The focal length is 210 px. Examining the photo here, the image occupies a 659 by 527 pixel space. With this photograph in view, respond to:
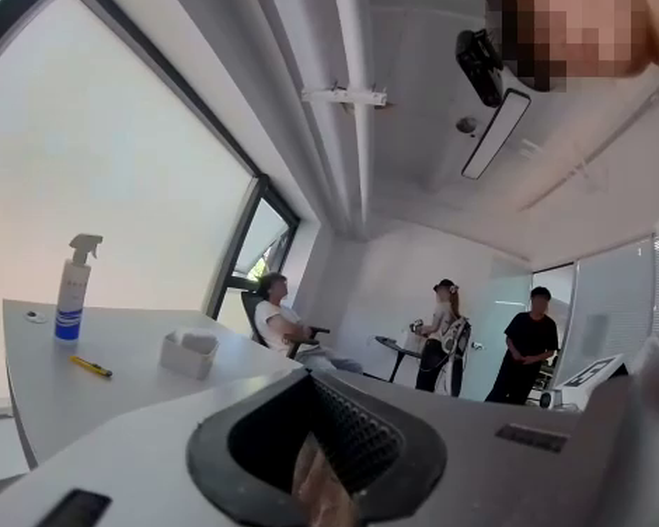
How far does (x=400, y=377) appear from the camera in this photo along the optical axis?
2.501 m

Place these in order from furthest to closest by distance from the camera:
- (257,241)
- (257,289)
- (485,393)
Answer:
(485,393)
(257,241)
(257,289)

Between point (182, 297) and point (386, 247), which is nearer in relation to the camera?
point (182, 297)

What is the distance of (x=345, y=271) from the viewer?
3.002 meters

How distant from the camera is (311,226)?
233.3 centimetres

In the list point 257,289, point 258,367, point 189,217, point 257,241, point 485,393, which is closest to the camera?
point 258,367

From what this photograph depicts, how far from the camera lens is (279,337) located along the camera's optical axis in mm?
1399

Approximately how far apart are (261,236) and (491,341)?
328.1 centimetres

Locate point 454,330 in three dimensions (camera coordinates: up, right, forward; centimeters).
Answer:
(-60.5, 116.6, 177.9)

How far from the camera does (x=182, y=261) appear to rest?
109.9cm

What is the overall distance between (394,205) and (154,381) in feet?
10.823

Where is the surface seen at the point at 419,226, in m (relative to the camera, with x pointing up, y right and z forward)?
(0.543, 1.325, 2.986)

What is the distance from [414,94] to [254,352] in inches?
99.07

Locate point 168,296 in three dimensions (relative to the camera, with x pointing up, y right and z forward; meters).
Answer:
(-0.196, -0.954, 1.051)

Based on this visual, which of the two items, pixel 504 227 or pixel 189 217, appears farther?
pixel 504 227

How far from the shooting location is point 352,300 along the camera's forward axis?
2.904 m

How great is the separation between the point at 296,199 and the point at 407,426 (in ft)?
6.302

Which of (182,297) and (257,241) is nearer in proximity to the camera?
(182,297)

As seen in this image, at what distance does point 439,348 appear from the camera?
73.55 inches

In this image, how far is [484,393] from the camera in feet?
7.774

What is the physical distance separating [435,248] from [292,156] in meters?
2.398

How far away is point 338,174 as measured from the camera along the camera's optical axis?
1593 mm

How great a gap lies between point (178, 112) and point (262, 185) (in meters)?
0.802
